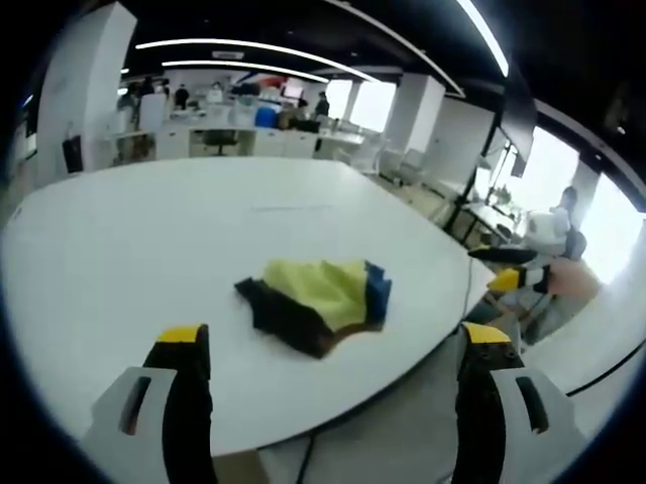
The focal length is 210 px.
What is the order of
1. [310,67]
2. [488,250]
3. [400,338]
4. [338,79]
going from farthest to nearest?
[338,79], [310,67], [400,338], [488,250]

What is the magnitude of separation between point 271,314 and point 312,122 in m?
2.797

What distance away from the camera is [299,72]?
5930 millimetres

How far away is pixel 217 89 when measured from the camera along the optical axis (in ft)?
13.989

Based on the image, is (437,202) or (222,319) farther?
(437,202)

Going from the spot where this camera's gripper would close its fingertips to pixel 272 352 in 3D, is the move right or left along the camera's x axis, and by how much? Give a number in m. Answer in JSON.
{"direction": "left", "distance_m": 0.090}

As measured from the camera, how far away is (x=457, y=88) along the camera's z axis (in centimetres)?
325.2

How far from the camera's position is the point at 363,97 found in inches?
239.87

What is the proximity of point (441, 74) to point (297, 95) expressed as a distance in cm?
348.8

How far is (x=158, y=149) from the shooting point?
1590 mm

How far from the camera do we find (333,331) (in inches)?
13.30

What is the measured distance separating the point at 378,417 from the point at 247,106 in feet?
8.979

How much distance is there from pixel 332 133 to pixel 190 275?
137.01 inches

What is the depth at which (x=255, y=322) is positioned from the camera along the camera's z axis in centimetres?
32.1

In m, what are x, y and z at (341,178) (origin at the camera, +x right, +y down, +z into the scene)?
(0.054, -0.304, 1.109)

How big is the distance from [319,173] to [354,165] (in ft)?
5.085

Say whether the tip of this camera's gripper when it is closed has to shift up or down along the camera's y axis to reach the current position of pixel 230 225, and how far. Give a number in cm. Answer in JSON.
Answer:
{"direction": "up", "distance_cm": 8.0}

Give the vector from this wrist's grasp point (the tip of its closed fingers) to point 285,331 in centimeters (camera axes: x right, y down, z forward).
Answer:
(-7.1, 10.1, 18.8)

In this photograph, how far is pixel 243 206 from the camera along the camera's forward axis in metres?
0.635

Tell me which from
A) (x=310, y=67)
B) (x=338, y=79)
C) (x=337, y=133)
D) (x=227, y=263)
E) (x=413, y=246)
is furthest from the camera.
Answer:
(x=338, y=79)

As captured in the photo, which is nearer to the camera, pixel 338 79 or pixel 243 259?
pixel 243 259

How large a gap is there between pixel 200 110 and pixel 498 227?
5907 millimetres

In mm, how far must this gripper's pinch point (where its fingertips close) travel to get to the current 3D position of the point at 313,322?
198

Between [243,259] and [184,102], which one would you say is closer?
[243,259]

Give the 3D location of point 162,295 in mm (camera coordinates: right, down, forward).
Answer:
(-316, 112, 295)

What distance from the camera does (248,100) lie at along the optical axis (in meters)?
4.764

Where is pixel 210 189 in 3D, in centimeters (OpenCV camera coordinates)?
(-43.8, -17.1, 67.5)
